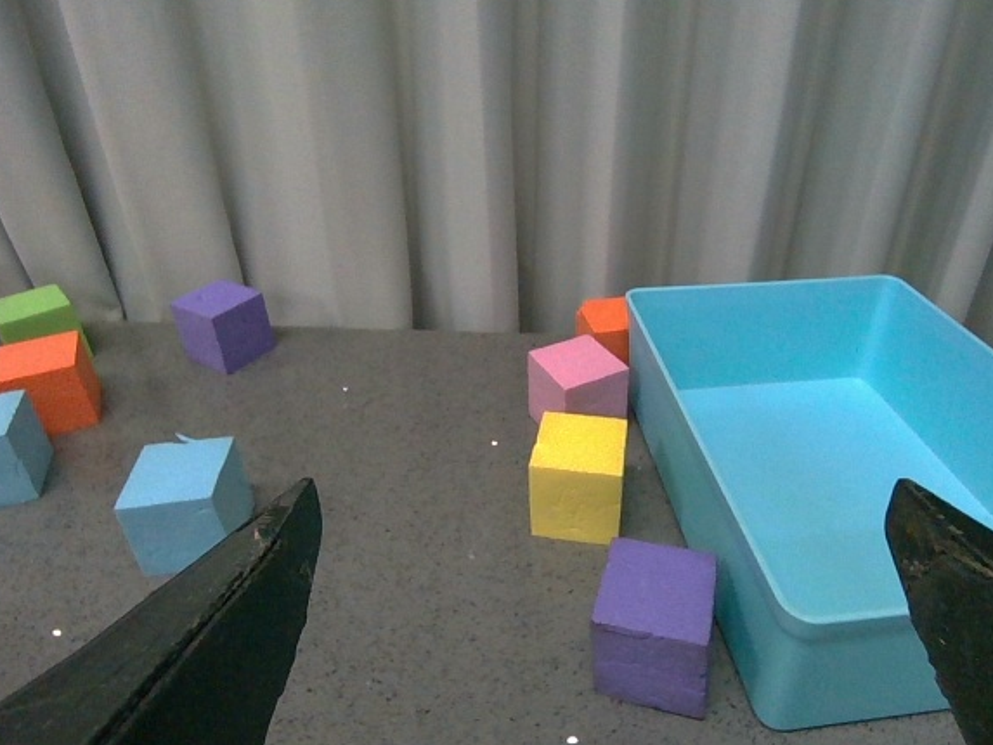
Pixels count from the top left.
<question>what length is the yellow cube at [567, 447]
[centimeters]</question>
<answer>approximately 8.2 centimeters</answer>
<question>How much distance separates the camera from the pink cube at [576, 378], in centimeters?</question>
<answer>approximately 50.9 centimeters</answer>
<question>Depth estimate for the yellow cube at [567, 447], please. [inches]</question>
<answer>approximately 17.1 inches</answer>
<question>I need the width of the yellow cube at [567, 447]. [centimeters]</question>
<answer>approximately 5.8 centimeters</answer>
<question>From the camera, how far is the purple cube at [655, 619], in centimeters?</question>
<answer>approximately 33.2 centimeters</answer>
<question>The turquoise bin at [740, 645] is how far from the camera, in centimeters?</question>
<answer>approximately 35.4 centimeters</answer>
